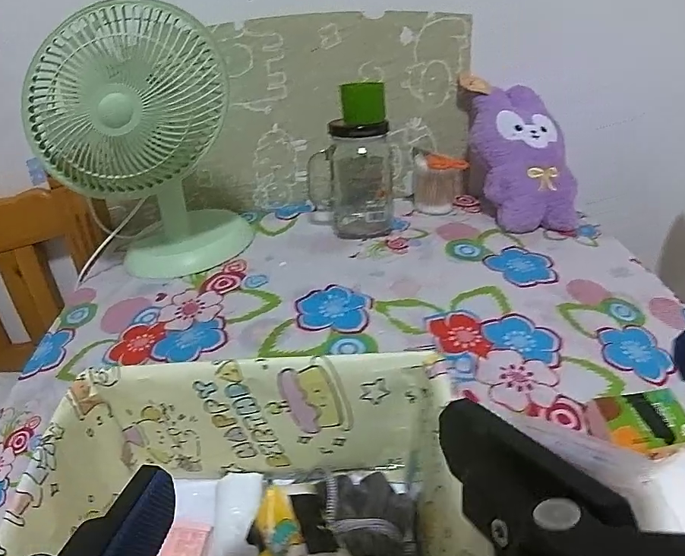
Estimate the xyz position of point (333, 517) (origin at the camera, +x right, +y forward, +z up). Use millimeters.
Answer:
(-4, 206, -116)

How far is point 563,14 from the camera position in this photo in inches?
22.86

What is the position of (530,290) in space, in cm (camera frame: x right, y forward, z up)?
(19.5, 45.9, -0.9)

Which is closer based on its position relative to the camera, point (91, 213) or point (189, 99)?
point (189, 99)

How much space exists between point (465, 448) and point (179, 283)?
1.569 feet

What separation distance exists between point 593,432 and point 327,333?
237 mm

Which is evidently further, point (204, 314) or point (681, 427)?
point (204, 314)

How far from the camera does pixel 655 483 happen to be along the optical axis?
8.44 inches

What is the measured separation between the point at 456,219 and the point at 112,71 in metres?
0.461

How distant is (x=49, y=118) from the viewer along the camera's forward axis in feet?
1.277

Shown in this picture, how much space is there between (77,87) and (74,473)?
0.358m

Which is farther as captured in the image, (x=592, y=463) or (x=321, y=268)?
(x=321, y=268)

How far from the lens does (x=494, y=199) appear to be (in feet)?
1.954

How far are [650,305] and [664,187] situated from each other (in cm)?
46.3

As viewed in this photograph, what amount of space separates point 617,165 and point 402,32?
0.434 meters

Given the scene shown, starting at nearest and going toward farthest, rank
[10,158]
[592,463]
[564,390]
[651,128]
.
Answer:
[592,463]
[564,390]
[10,158]
[651,128]

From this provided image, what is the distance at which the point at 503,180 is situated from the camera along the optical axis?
58.0 cm

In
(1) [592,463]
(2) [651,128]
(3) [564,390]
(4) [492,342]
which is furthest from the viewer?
(2) [651,128]

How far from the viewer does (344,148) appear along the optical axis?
533 millimetres

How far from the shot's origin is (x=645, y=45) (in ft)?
1.966

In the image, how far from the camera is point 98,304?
19.38 inches

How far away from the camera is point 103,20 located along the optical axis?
356mm

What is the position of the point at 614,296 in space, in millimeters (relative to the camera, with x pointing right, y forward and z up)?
(293, 444, -11)
